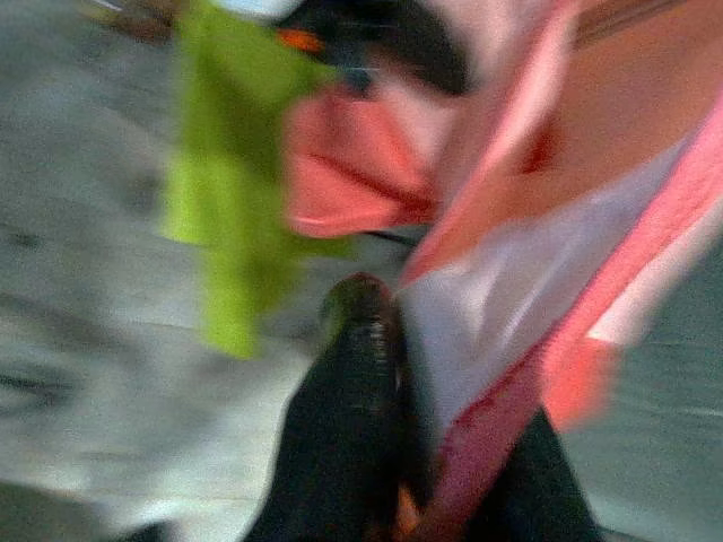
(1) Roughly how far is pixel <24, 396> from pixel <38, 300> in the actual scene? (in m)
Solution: Approximately 0.177 m.
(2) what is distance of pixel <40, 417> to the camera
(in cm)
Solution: Approximately 77.8 cm.
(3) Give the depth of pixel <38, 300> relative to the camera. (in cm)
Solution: Approximately 85.5 cm.
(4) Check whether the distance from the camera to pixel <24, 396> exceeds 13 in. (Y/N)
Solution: Y.
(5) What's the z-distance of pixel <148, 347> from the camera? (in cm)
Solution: Approximately 84.4 cm.
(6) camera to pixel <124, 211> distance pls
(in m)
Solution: Approximately 1.002 m.
